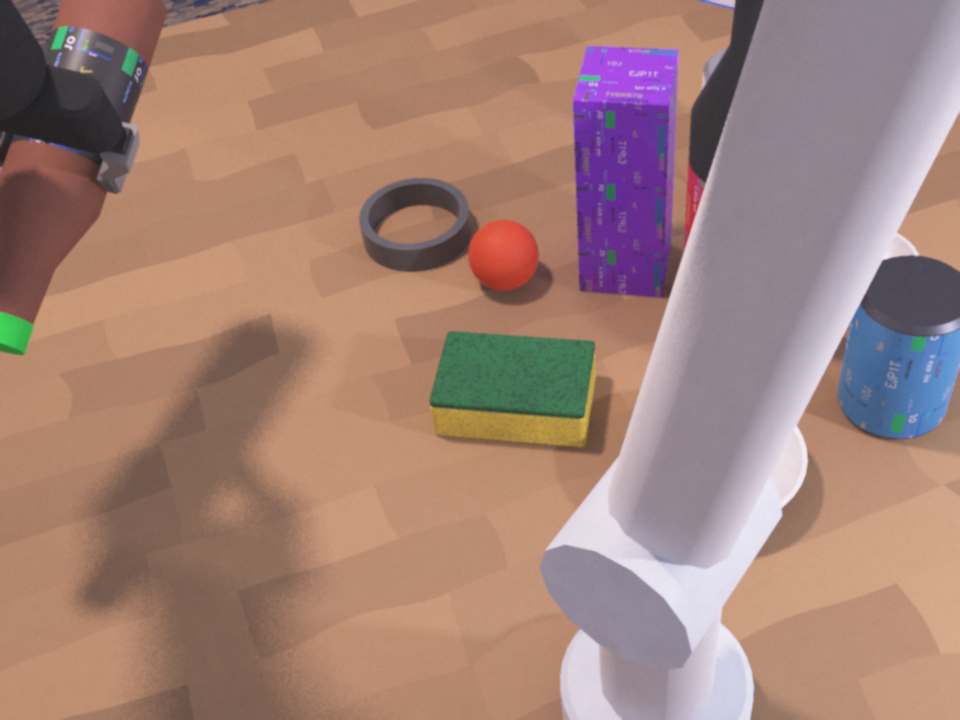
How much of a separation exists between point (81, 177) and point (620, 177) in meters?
0.37

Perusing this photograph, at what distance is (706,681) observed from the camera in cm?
66.3

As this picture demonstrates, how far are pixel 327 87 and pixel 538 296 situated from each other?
365 mm

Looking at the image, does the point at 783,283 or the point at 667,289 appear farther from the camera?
the point at 667,289

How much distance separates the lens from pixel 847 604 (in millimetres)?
762

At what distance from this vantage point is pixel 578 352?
34.46 inches

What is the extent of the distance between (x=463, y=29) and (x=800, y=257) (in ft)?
3.01

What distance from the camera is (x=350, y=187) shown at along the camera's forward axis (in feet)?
3.56

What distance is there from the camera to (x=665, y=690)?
646 mm

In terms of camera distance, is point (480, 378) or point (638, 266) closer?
point (480, 378)

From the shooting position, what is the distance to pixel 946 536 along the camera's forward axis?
0.79 meters

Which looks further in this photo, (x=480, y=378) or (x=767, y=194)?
(x=480, y=378)

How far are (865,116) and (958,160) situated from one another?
77.0 cm

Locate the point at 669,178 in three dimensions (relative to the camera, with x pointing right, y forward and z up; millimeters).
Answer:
(139, 902, 133)

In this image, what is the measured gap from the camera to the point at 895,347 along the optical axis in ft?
2.56

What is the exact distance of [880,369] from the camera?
2.629ft

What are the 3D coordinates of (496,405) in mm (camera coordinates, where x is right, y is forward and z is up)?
(11, 848, -31)

